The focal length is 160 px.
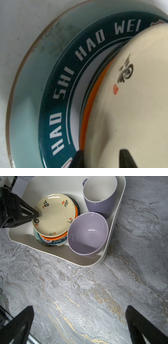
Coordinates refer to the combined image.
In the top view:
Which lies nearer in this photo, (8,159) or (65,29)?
(65,29)

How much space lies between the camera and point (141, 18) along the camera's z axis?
135 mm

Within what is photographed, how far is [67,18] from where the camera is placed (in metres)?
0.124

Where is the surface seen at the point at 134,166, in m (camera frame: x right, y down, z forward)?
(0.025, 0.037, 0.079)

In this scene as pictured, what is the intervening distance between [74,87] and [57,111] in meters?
0.022

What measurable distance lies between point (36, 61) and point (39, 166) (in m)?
0.076

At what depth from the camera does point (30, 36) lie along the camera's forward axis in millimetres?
141

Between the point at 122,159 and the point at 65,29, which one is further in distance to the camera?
the point at 65,29

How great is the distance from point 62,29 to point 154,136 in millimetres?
109

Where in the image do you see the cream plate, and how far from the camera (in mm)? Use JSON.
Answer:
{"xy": [148, 116], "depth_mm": 123}

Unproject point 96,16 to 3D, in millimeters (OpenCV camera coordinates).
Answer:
(11, -52, 126)

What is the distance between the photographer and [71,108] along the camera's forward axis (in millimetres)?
135

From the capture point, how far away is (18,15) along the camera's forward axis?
0.445 feet

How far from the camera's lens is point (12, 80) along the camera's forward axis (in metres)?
0.144

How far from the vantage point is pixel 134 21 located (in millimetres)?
134

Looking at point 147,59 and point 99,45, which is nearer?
point 147,59

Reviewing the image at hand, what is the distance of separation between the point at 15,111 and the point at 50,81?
3.2 centimetres

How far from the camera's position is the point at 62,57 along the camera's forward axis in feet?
0.408
